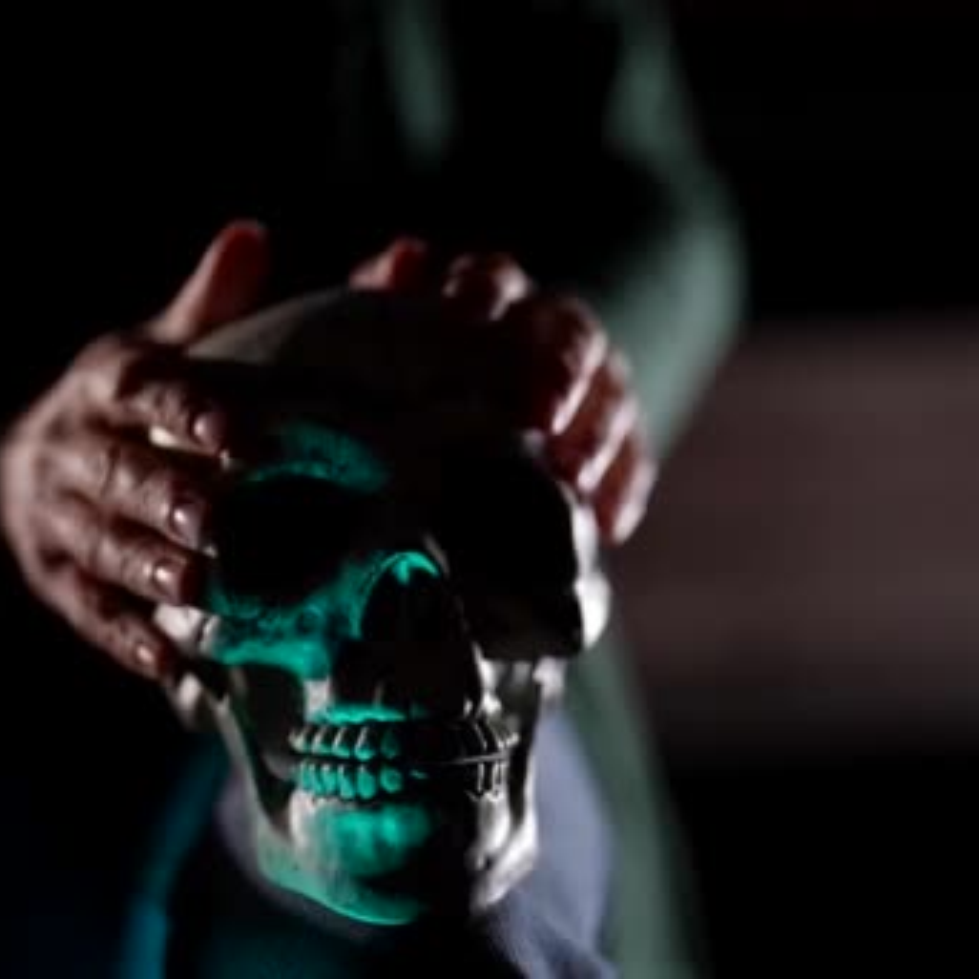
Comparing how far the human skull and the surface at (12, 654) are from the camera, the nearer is the human skull.
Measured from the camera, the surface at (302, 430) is 28.7 inches away.
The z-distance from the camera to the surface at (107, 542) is 30.2 inches.
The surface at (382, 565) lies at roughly 29.8 inches from the camera.
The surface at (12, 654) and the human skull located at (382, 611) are 7.8 inches apart.
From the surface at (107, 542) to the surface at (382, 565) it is 3.6 inches.
